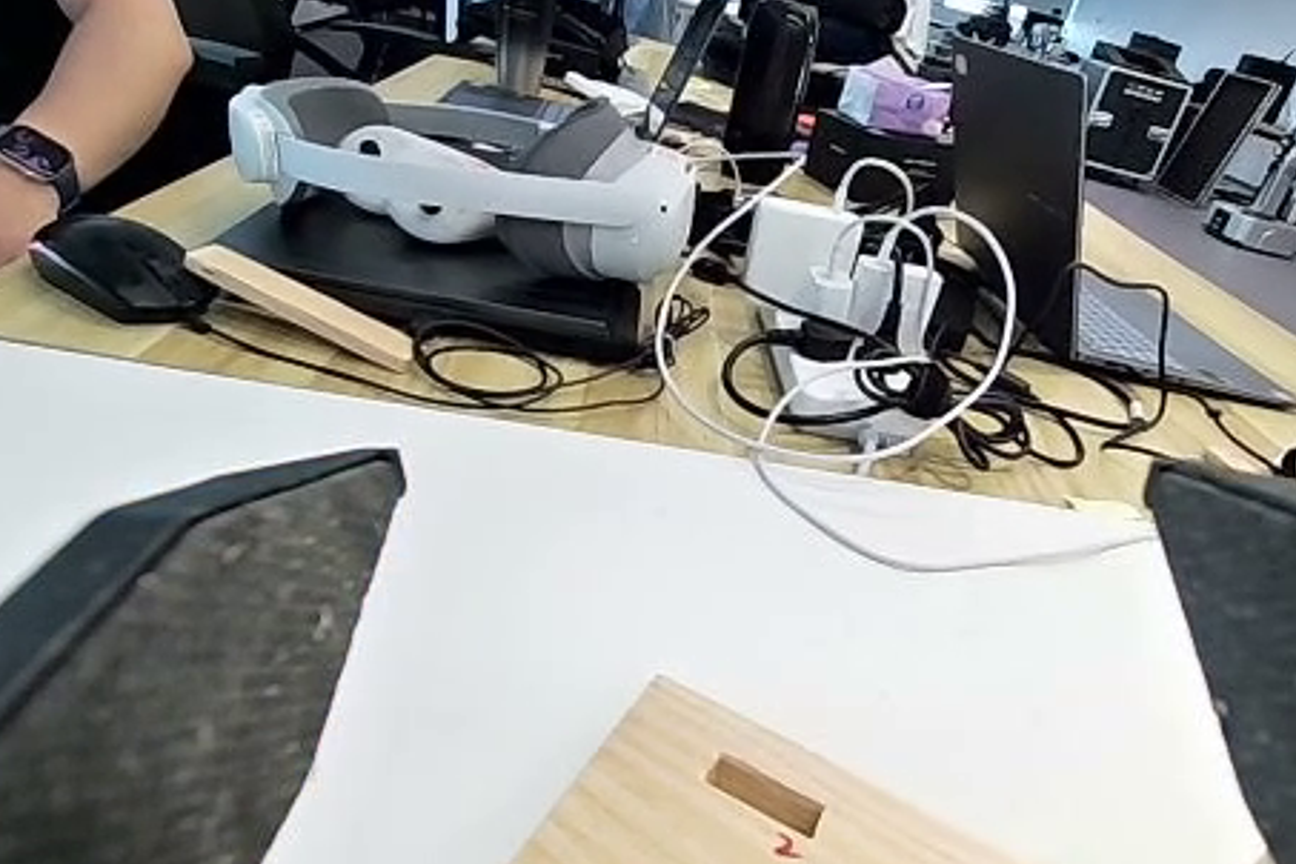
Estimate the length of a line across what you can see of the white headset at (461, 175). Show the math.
Real size ≈ 28.2 cm
Edge pixels: (234, 153), (692, 199)
Size in pixels = √((692 - 234)² + (199 - 153)²) = 460 px
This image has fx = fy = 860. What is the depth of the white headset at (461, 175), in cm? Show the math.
Distance = focal length × real size / size in pixels = 860 × 28.2 / 460 = 52.7 cm
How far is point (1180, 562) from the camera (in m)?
0.09
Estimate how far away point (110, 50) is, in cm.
75.7
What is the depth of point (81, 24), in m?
0.76
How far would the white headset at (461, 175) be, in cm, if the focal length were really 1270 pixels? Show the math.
Distance = focal length × real size / size in pixels = 1270 × 28.2 / 460 = 77.9 cm
